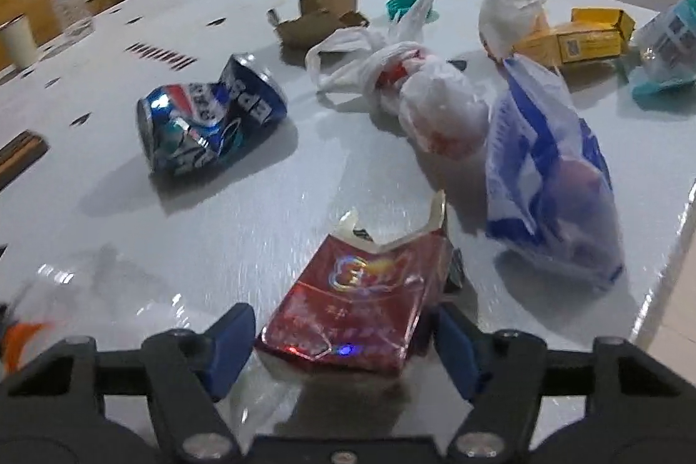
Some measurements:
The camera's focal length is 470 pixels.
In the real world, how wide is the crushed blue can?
0.100m
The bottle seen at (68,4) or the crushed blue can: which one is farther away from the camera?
the bottle
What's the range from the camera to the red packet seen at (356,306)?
0.129m
